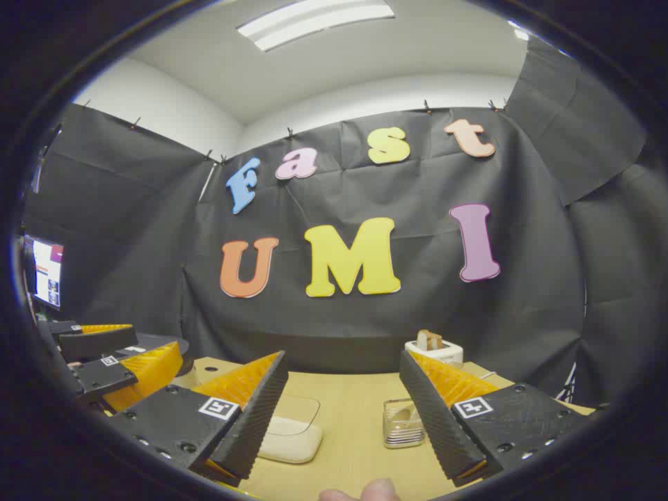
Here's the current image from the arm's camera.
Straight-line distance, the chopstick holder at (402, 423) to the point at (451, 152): 106.9 centimeters.
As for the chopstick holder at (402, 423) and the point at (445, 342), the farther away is the point at (445, 342).
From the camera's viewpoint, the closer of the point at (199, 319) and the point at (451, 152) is the point at (451, 152).
